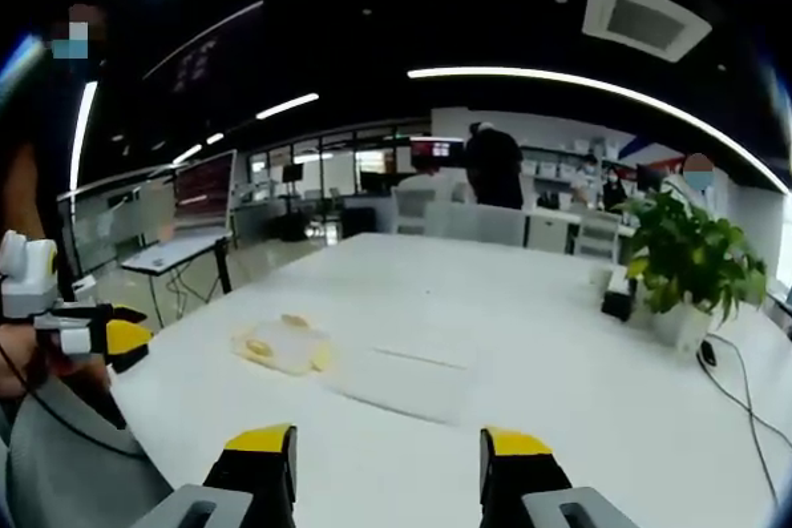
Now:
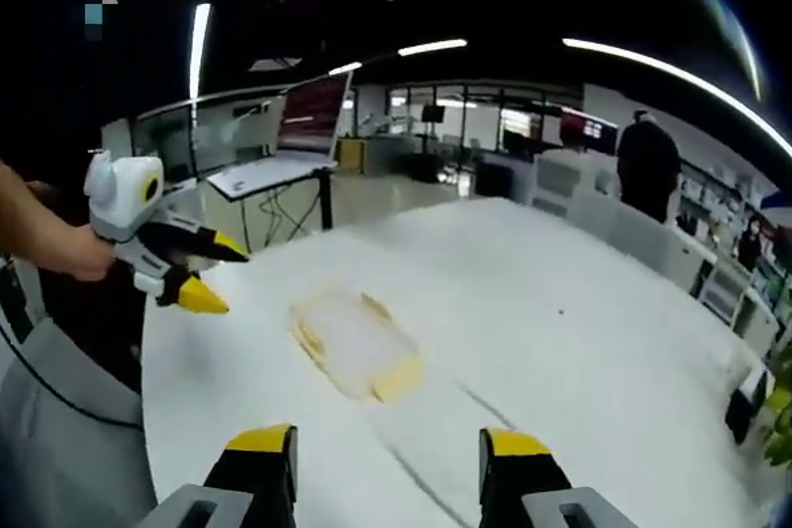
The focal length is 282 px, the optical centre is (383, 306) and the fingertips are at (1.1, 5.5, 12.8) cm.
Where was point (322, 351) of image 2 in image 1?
[269, 354]
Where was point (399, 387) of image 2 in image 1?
[330, 359]
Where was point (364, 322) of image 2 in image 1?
[292, 330]
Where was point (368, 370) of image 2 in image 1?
[305, 355]
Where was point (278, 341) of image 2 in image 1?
[228, 360]
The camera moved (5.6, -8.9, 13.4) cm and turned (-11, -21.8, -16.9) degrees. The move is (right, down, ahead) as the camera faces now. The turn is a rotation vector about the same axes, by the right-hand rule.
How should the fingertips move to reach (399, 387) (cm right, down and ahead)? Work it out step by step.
Match in image 1: (330, 359)
Lens distortion: small
With the camera's turn undone = (330, 359) rotated by (11, 21.8, 16.9) degrees = (432, 303)
Parallax in y = 303 - 387 = -84 px
Pixels from centre = 303 - 306 = -3 px
Depth = (focal length * move down - pixels from centre * move ahead) / parallax = (282 * (-8.9) - (-3) * 13.4) / (-84) = (-2509.8 - (-40.2)) / (-84) = -2469.6 / (-84) = 29.4 cm
Right of the camera ≈ 1.7 cm
Down from the camera ≈ 8.7 cm
From the fingertips = (right, down, depth) - fingertips = (1.7, 8.7, 29.4) - (1.1, 5.5, 12.8) = (0.6, 3.2, 16.6) cm
If I closed now, would that point be between the fingertips? no
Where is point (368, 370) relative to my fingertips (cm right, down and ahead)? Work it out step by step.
Match in image 1: (305, 355)
Lens distortion: small
With the camera's turn undone = (305, 355) rotated by (11, 21.8, 16.9) degrees = (411, 292)
Parallax in y = 292 - 370 = -78 px
Pixels from centre = 292 - 306 = -14 px
Depth = (focal length * move down - pixels from centre * move ahead) / parallax = (282 * (-8.9) - (-14) * 13.4) / (-78) = (-2509.8 - (-187.6)) / (-78) = -2322.2 / (-78) = 29.8 cm
Right of the camera = (x - centre x) * depth / focal length = (368 - 383) * 29.8 / 282 = -1.6 cm
Down from the camera = (y - centre y) * depth / focal length = (370 - 306) * 29.8 / 282 = 6.8 cm
From the fingertips = (right, down, depth) - fingertips = (-1.6, 6.8, 29.8) - (1.1, 5.5, 12.8) = (-2.7, 1.3, 17.0) cm
If I closed now, would that point be between the fingertips? no
